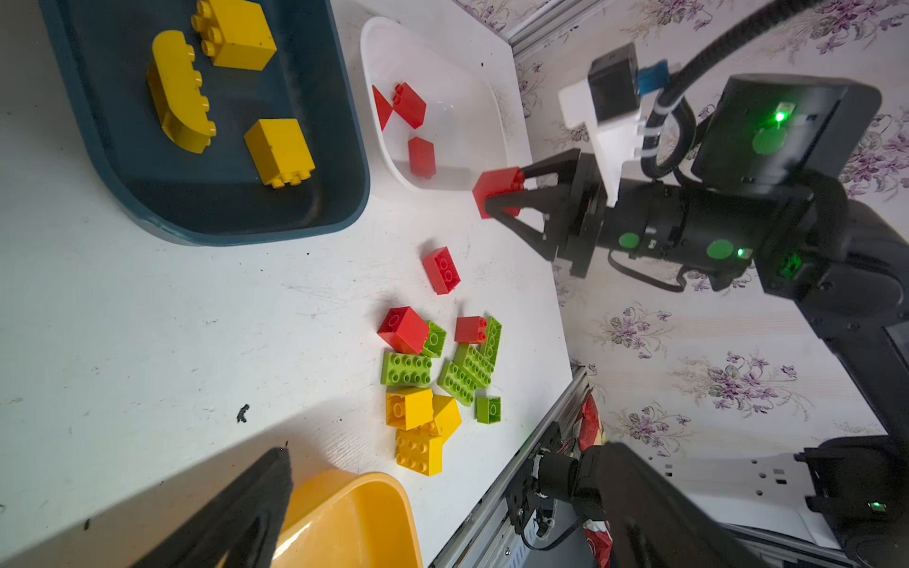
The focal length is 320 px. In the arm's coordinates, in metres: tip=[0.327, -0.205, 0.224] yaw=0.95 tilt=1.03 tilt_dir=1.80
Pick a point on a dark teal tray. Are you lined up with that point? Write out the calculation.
Dark teal tray: pixel (203, 196)
Where the gripper would land, going straight down: (234, 402)
Offset right in the picture ≈ -0.040 m
Offset up in the picture ≈ 0.139 m
Picture right, in the arm's axes = (cos(yaw), sin(yaw)) = (cos(0.95), sin(0.95)) = (0.582, 0.813)
Picture up, in the arm's axes = (-sin(yaw), cos(yaw)) = (-0.813, 0.582)
Move = offset right * picture right + offset up * picture up = -0.040 * (0.582, 0.813) + 0.139 * (-0.813, 0.582) = (-0.136, 0.048) m
Target = tip + move = (0.327, -0.205) + (-0.136, 0.048) = (0.191, -0.157) m
Distance to move = sqrt((-0.136)^2 + 0.048^2) = 0.144 m
Lined up (within 0.02 m)? 0.144 >= 0.02, so no
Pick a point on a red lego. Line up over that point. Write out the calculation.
Red lego: pixel (405, 330)
Where the gripper would land, going straight down: (234, 402)
Offset right in the picture ≈ 0.138 m
Offset up in the picture ≈ 0.057 m
Picture right, in the arm's axes = (cos(yaw), sin(yaw)) = (cos(0.95), sin(0.95)) = (0.582, 0.813)
Picture up, in the arm's axes = (-sin(yaw), cos(yaw)) = (-0.813, 0.582)
Move = offset right * picture right + offset up * picture up = 0.138 * (0.582, 0.813) + 0.057 * (-0.813, 0.582) = (0.034, 0.145) m
Target = tip + move = (0.327, -0.205) + (0.034, 0.145) = (0.361, -0.060) m
Distance to move = sqrt(0.034^2 + 0.145^2) = 0.149 m
Lined up already (within 0.02 m)? 0.149 >= 0.02, so no
